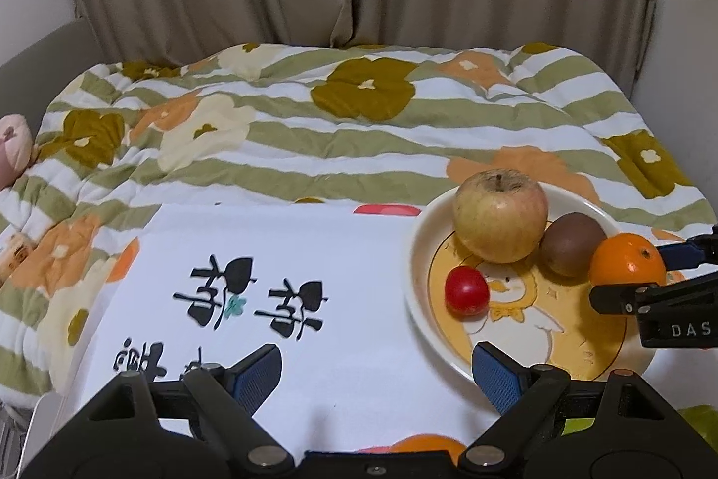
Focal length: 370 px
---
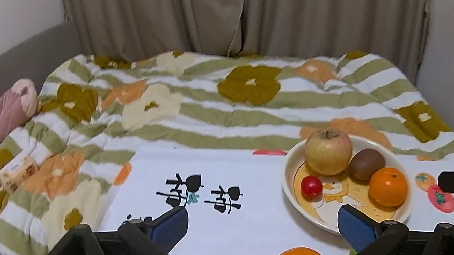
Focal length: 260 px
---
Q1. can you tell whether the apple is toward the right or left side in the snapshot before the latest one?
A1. right

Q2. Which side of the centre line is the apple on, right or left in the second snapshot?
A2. right

